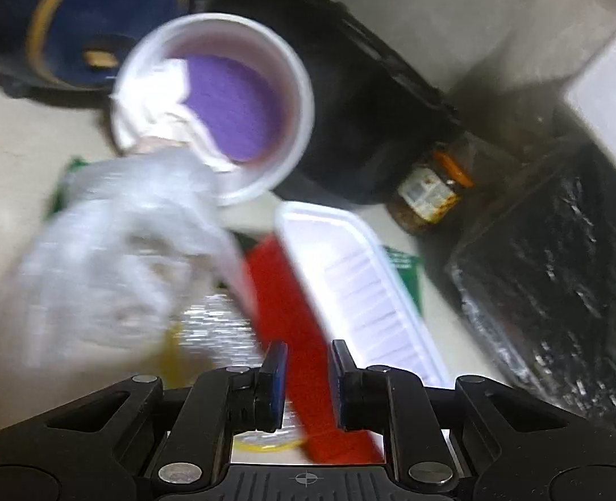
Q: depth from camera for the point at (540, 311)
A: About 43.2 cm from the camera.
Q: Depth estimate for the point at (212, 52), please.
A: That's 29.7 cm.
Q: does the point at (111, 246) sit closer to the lens than the point at (153, 385) does
A: No
Q: Please tell me the depth of the point at (473, 217) as seen from the camera.
A: It's about 57.4 cm away.
